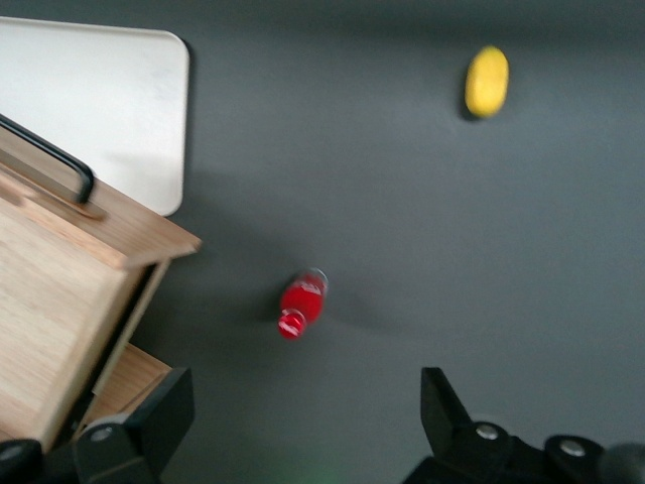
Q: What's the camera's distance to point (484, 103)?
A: Roughly 20.6 in
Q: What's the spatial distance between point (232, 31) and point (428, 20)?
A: Roughly 11.2 in
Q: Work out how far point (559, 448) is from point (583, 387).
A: Roughly 26.0 in
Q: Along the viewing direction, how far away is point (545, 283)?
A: Roughly 23.4 in
